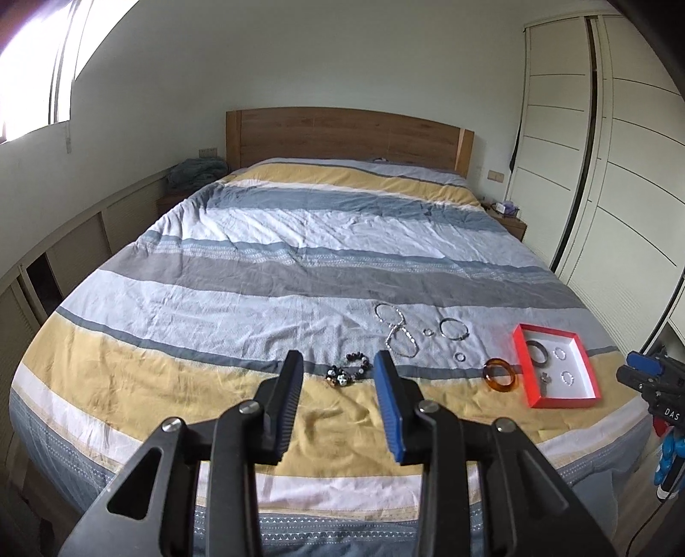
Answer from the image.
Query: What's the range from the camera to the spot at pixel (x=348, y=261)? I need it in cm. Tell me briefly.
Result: 72.1 centimeters or so.
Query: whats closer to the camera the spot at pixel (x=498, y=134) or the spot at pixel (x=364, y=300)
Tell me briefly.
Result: The spot at pixel (x=364, y=300), by the look of it.
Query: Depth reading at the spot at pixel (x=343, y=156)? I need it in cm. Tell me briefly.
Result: 172.0 centimeters, roughly.
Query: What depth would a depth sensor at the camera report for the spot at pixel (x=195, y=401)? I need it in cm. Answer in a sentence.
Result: It's roughly 33.3 centimeters from the lens.
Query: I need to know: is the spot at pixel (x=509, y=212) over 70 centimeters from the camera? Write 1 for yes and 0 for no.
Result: 1
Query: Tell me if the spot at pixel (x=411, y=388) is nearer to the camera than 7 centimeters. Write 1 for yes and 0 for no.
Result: 0
